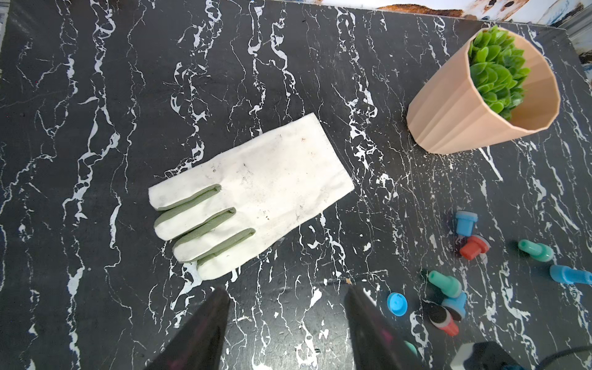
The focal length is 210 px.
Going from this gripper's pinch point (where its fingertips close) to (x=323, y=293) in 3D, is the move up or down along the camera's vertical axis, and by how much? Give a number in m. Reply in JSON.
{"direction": "down", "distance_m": 0.091}

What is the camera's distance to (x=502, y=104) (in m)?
0.25

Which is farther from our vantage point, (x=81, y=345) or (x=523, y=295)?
(x=523, y=295)

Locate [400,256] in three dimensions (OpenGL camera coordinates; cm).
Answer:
(16.6, -10.5, -30.7)

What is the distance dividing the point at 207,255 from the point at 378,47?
43.9 centimetres

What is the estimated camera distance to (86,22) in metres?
0.30

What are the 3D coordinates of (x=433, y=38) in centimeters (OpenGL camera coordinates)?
(29.4, 27.2, -42.0)

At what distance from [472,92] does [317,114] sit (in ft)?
0.63

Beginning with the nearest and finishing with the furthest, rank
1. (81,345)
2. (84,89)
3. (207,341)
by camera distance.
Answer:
(207,341)
(81,345)
(84,89)

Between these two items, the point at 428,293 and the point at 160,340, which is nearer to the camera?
the point at 160,340

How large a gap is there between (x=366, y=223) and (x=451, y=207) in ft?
0.52

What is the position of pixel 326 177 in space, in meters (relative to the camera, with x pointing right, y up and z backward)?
(0.055, 0.005, -0.306)

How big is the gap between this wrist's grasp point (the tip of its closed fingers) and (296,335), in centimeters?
21.1

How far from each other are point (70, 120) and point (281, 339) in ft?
1.23

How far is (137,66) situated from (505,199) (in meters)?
0.63

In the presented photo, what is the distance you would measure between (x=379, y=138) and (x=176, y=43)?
349 mm

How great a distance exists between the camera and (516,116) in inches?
11.15

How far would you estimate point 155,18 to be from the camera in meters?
0.32

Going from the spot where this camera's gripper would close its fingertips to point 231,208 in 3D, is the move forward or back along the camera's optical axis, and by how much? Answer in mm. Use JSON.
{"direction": "forward", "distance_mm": 172}

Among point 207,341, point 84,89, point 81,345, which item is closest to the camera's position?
point 207,341

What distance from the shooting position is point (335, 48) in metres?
0.37

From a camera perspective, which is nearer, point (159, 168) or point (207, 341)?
point (207, 341)

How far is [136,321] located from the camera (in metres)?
0.23

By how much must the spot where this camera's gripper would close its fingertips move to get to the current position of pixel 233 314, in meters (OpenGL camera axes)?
(-0.069, -0.103, -0.158)

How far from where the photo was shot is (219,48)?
0.33 metres

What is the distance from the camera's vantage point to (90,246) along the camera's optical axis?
0.794ft

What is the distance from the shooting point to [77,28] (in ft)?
0.97
